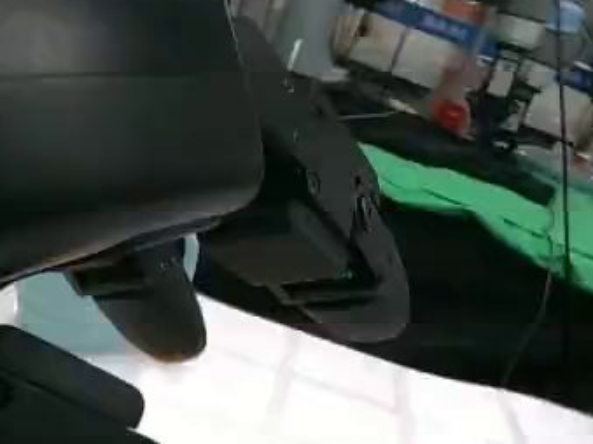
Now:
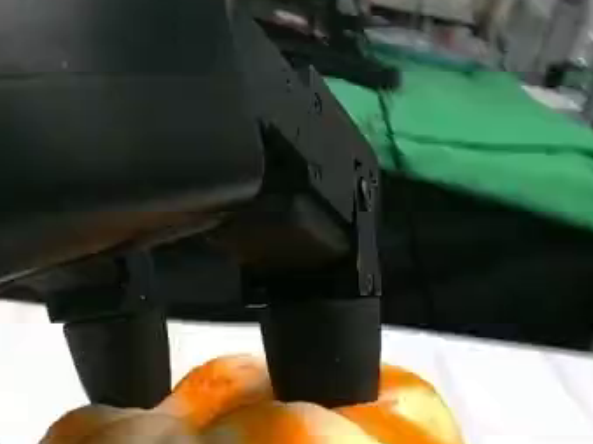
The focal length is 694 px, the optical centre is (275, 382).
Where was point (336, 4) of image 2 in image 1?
[503, 122]
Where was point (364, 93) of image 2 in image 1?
[532, 206]
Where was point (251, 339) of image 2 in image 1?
[464, 394]
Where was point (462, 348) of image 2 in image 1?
out of view
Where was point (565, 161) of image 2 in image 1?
out of view
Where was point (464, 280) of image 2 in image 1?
out of view
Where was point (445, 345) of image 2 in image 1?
out of view
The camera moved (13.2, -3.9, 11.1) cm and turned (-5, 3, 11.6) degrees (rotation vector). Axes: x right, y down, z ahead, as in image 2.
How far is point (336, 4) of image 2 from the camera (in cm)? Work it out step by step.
Match in image 1: (503, 122)
Lens distortion: too large to triangulate
Depth by eye ~ 101.8 cm
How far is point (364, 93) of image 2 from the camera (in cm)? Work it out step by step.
Match in image 1: (532, 206)
Lens distortion: small
Without the rotation = (532, 206) rotated by (5, -3, -11.6) degrees = (452, 98)
Shift in x = 452 - 364 = 88 px
Pixels from centre = 452 - 275 = 177 px
Depth = (focal length * move right - pixels from centre * move ahead) / shift = (694 * 13.2 - 177 * 11.1) / 88 = (9160.8 - 1964.7) / 88 = 7196.1 / 88 = 81.8 cm
